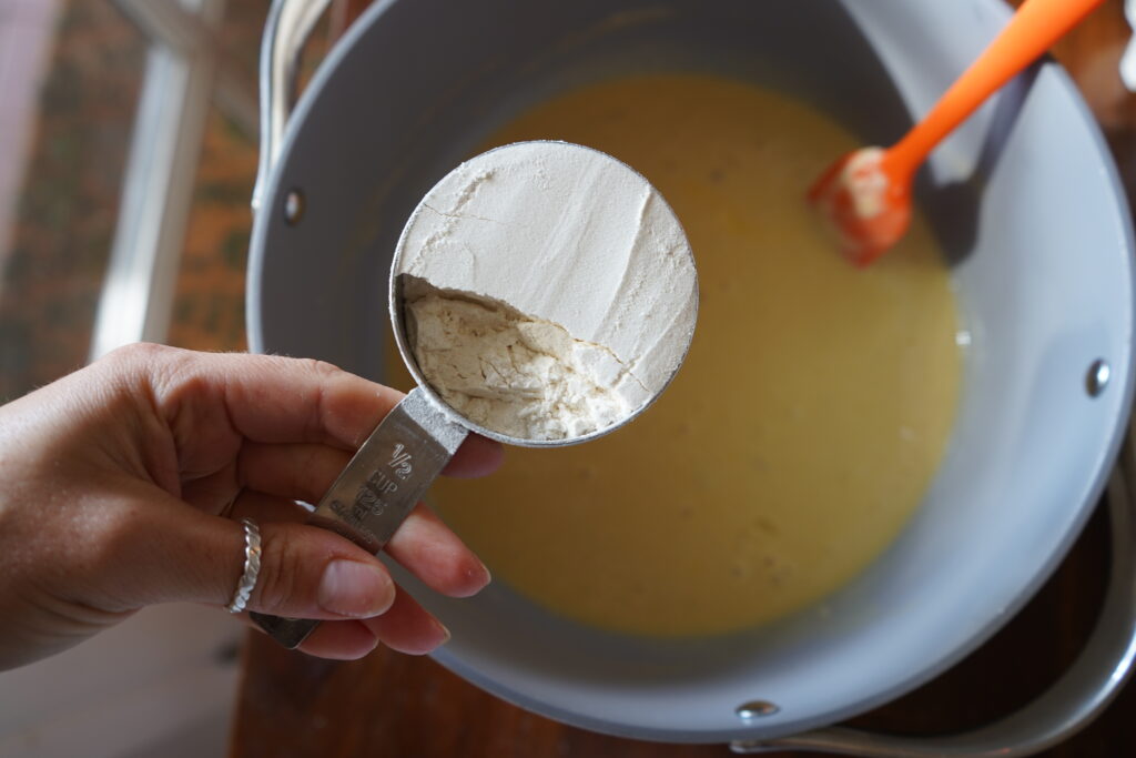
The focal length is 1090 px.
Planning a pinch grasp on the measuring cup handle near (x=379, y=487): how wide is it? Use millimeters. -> 18 mm.
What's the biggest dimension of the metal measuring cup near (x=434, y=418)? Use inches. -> 5.5 in.
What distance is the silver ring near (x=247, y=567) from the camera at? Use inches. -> 9.6 in.
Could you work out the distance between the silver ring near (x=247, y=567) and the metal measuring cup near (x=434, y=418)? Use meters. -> 0.053 m.
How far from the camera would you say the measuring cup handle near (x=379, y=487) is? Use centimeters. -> 26.3 cm.
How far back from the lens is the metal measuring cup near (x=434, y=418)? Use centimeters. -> 25.4 cm.
